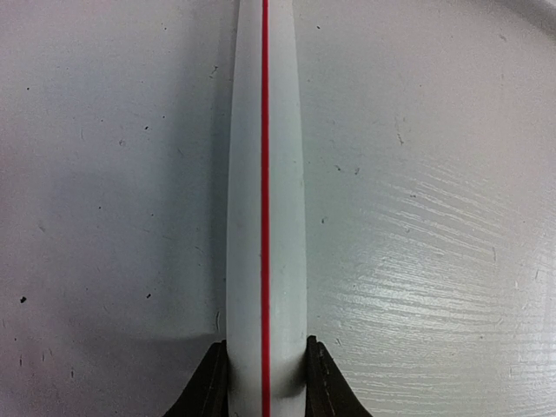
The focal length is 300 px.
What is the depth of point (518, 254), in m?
0.10
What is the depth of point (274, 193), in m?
0.10
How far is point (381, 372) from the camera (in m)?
0.09
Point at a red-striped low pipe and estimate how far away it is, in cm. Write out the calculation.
Pixel: (267, 268)
Edges: (228, 208), (303, 208)
Size in the image = 303 - 228 = 75 px
True size: about 2.7 cm
Depth = focal length * true size / size in the image = 300 * 2.7 / 75 = 10.8 cm
